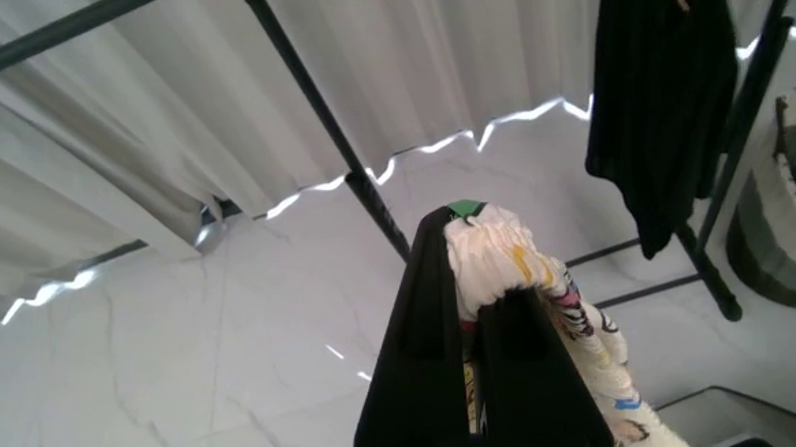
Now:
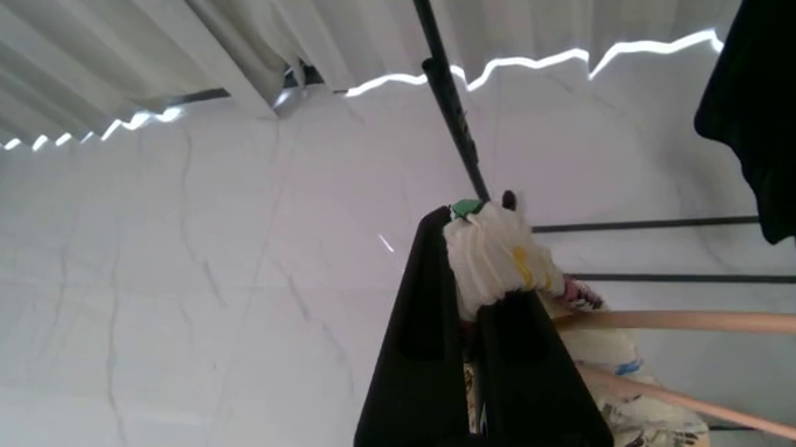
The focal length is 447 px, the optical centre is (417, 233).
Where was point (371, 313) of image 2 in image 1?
[342, 423]
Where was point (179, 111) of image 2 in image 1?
[93, 273]
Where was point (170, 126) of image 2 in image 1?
[84, 291]
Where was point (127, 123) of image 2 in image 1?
[32, 300]
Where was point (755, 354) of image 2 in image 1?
[690, 350]
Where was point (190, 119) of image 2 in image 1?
[107, 279]
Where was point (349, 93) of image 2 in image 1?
[269, 216]
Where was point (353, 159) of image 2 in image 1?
[287, 275]
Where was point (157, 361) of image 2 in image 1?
out of view
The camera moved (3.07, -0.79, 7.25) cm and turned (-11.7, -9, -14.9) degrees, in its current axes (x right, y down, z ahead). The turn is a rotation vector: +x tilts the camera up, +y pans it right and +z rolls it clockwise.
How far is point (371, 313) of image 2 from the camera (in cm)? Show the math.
Match in image 1: (342, 423)
Lens distortion: small
Corrected for the turn = (342, 423) rotated by (11.7, 9, 14.9) degrees = (383, 306)
Disparity in x = 383 − 371 = 12 px
Pixels from centre = 383 − 417 = -34 px
Depth = (focal length × move right − pixels from centre × move ahead) / disparity = (447 × 3.07 − (-34) × 7.25) / 12 = (1372.29 − (-246.5)) / 12 = 1618.79 / 12 = 134.9 cm
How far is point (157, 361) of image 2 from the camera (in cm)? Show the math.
Match in image 1: out of view, so can't triangulate
Depth by eye ≈ 151.5 cm
